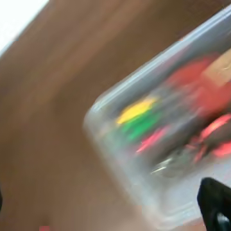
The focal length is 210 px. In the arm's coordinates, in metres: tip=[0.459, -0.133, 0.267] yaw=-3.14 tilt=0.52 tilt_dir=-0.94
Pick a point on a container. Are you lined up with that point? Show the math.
Container: at (152, 193)
Going straight down, the gripper lands at: (151, 129)
Gap right in the image ≈ 0.005 m
Gap up in the image ≈ -0.112 m
Image right, in the arm's axes = (cos(yaw), sin(yaw)) = (cos(-3.14), sin(-3.14)) = (-1.000, -0.002)
Image up, in the arm's axes = (-sin(yaw), cos(yaw)) = (0.002, -1.000)
Move = gap right × image right + gap up × image up = 0.005 × (-1.000, -0.002) + (-0.112) × (0.002, -1.000) = (-0.005, 0.112) m
Target = tip + move = (0.459, -0.133) + (-0.005, 0.112) = (0.454, -0.021) m
Length of the move = √((-0.005)² + 0.112²) = 0.112 m
Lined up (within 0.02 m)? 0.112 ≥ 0.02, so no
